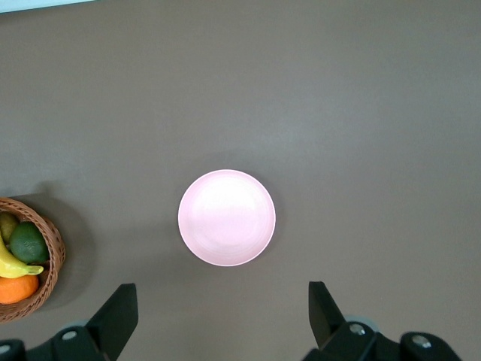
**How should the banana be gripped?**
Gently, to avoid bruising it.

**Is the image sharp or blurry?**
The image is fairly sharp, with soft, even lighting.

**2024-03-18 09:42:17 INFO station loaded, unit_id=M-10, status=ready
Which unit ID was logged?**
The logged unit ID is M-10.

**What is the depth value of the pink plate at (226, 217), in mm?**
604 millimetres

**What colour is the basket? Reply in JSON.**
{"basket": "brown"}

